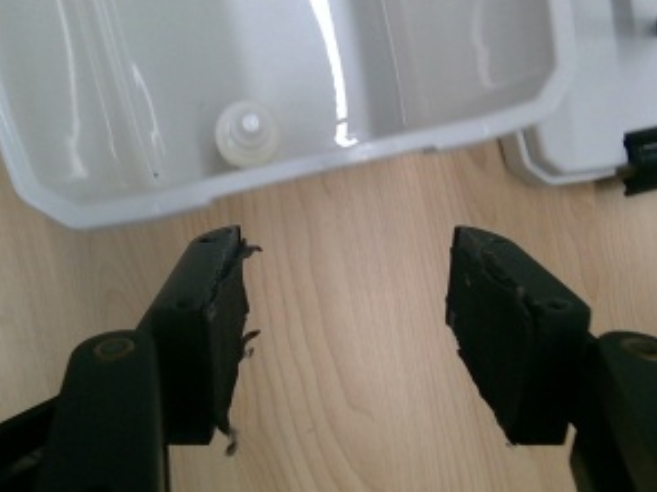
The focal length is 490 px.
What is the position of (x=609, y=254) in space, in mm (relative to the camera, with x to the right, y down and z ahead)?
(173, 5, 304)

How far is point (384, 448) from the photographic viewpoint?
292mm

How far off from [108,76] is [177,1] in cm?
5.4

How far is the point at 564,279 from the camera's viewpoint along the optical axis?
0.301 m

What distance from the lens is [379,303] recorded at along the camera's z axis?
28.4 cm

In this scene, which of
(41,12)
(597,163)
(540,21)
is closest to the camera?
(540,21)

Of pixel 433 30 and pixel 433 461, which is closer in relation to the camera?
pixel 433 30

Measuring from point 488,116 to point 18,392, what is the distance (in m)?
0.270

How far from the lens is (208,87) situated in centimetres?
25.6

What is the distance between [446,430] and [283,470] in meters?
0.100

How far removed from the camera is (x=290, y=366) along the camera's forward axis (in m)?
0.279

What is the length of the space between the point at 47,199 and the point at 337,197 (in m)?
0.164

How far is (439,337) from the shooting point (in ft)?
0.956

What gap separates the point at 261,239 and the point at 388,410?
127 mm

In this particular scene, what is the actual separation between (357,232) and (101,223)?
6.42 inches

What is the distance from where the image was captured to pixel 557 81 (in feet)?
0.510

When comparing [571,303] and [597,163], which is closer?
[571,303]

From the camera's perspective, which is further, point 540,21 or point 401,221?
point 401,221

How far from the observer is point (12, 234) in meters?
0.249

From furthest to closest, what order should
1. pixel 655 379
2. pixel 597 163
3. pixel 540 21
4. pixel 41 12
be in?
pixel 597 163 → pixel 41 12 → pixel 540 21 → pixel 655 379

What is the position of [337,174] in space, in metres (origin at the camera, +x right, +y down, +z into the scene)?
(0.005, -0.040, 0.273)

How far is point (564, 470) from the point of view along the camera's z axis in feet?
1.025

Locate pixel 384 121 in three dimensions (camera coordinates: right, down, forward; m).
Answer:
(0.031, -0.070, 0.272)
